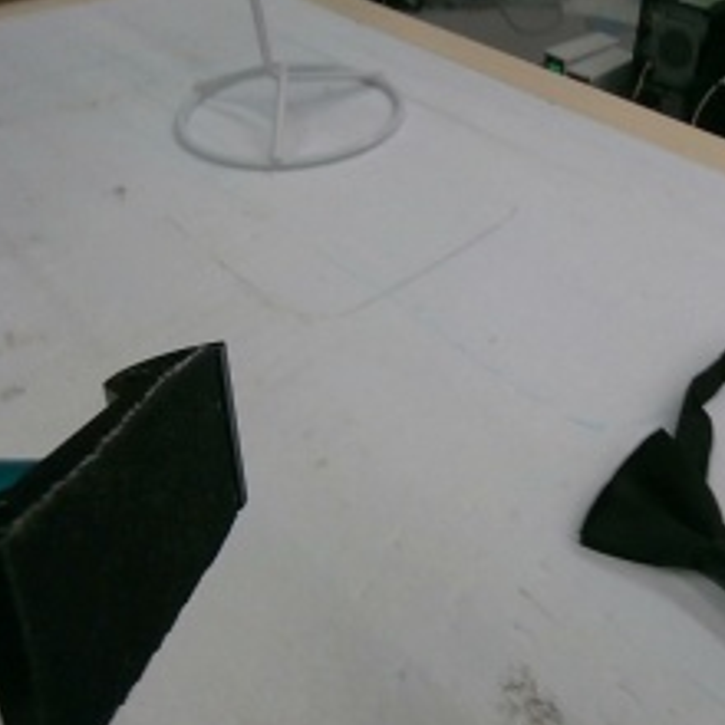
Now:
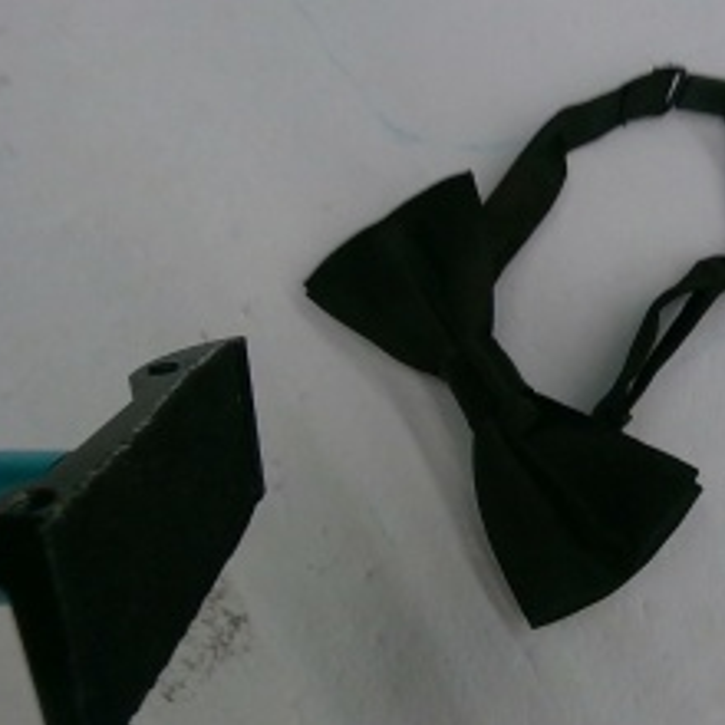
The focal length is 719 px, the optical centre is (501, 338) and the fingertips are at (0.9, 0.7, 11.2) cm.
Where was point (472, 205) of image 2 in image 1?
[676, 445]
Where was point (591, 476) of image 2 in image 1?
out of view
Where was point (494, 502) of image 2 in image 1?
out of view
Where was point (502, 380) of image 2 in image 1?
out of view
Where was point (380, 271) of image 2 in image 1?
[626, 510]
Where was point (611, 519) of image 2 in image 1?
out of view
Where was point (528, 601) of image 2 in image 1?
out of view
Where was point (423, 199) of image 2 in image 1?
[639, 453]
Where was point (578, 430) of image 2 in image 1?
out of view
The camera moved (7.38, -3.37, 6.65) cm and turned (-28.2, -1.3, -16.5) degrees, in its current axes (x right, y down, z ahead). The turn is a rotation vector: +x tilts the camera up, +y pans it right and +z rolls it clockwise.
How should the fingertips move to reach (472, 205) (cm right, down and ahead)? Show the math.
In image 1: (676, 445)
Lens distortion: small
Corrected for the turn = (676, 445) rotated by (28.2, 1.3, 16.5) degrees = (713, 137)
Disparity in x = 713 - 472 = 241 px
Pixels from centre = 713 - 501 = 212 px
Depth = (focal length · move right - pixels from centre · move ahead) / disparity = (719 · 7.38 - 212 · 6.65) / 241 = (5306.22 - 1409.8) / 241 = 3896.42 / 241 = 16.2 cm
Right of the camera = (x - centre x) · depth / focal length = (472 - 501) · 16.2 / 719 = -0.7 cm
Down from the camera = (y - centre y) · depth / focal length = (205 - 338) · 16.2 / 719 = -3.0 cm
From the fingertips = (right, down, depth) - fingertips = (-0.7, -3.0, 16.2) - (0.9, 0.7, 11.2) = (-1.6, -3.7, 5.0) cm
Between the fingers? no
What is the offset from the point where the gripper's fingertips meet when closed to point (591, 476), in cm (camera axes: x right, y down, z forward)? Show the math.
In image 1: out of view, so can't triangulate
Depth ≈ 14.8 cm
Right of the camera = (x - centre x) · depth / focal length = (591 - 501) · 14.8 / 719 = 1.9 cm
Down from the camera = (y - centre y) · depth / focal length = (476 - 338) · 14.8 / 719 = 2.8 cm
From the fingertips = (right, down, depth) - fingertips = (1.9, 2.8, 14.8) - (0.9, 0.7, 11.2) = (1.0, 2.1, 3.6) cm
Between the fingers? no
